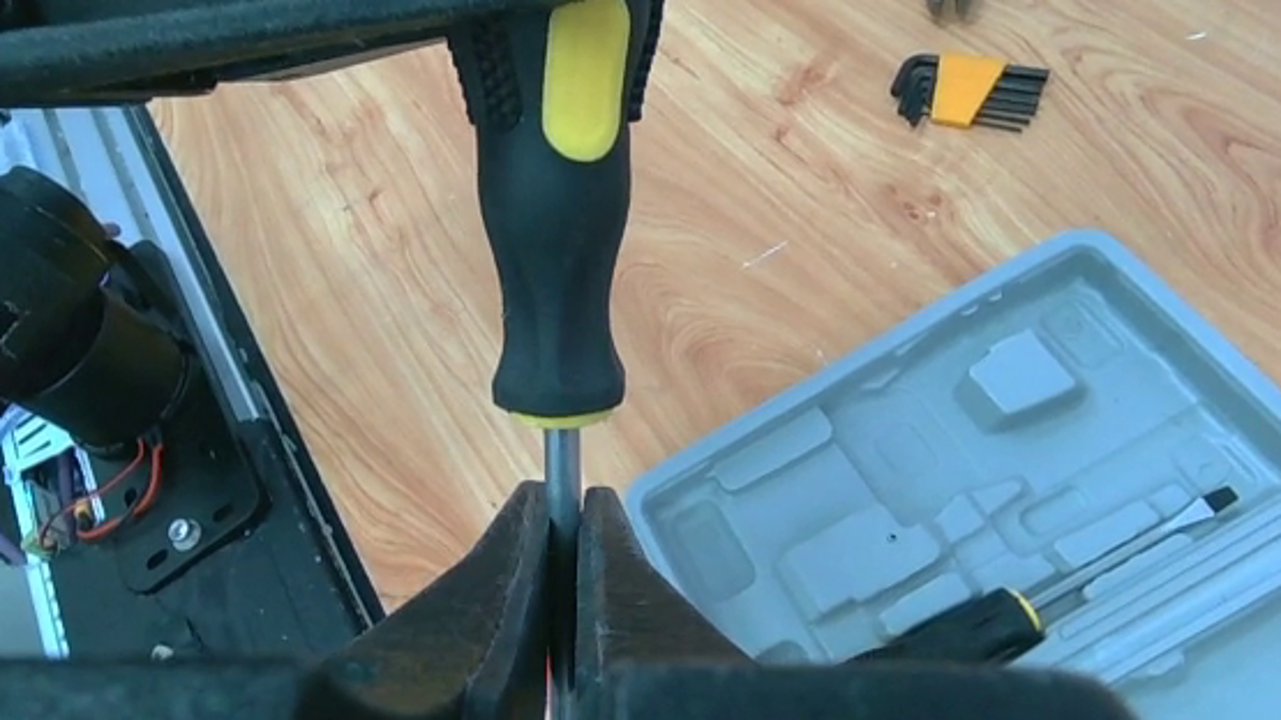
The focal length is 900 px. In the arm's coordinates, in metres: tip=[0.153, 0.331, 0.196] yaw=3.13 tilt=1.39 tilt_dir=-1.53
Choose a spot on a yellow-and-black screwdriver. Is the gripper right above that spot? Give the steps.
Yellow-and-black screwdriver: at (550, 75)
Where the gripper would land: (568, 508)
Error right in the picture ≈ 0.020 m
Error up in the picture ≈ 0.021 m
Picture right, in the arm's axes = (cos(yaw), sin(yaw)) = (cos(3.13), sin(3.13)) = (-1.000, 0.012)
Picture up, in the arm's axes = (-sin(yaw), cos(yaw)) = (-0.012, -1.000)
Move = error right × picture right + error up × picture up = 0.020 × (-1.000, 0.012) + 0.021 × (-0.012, -1.000) = (-0.020, -0.021) m
Goal = tip + move = (0.153, 0.331) + (-0.020, -0.021) = (0.133, 0.310) m
Length of the move = √((-0.020)² + (-0.021)²) = 0.029 m
Lined up (within 0.02 m)? 0.029 ≥ 0.02, so no
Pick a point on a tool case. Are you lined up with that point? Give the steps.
Tool case: at (1058, 407)
Where the gripper would land: (568, 508)
Error right in the picture ≈ 0.123 m
Error up in the picture ≈ 0.090 m
Picture right, in the arm's axes = (cos(yaw), sin(yaw)) = (cos(3.13), sin(3.13)) = (-1.000, 0.012)
Picture up, in the arm's axes = (-sin(yaw), cos(yaw)) = (-0.012, -1.000)
Move = error right × picture right + error up × picture up = 0.123 × (-1.000, 0.012) + 0.090 × (-0.012, -1.000) = (-0.124, -0.089) m
Goal = tip + move = (0.153, 0.331) + (-0.124, -0.089) = (0.029, 0.242) m
Length of the move = √((-0.124)² + (-0.089)²) = 0.153 m
Lined up (within 0.02 m)? 0.153 ≥ 0.02, so no
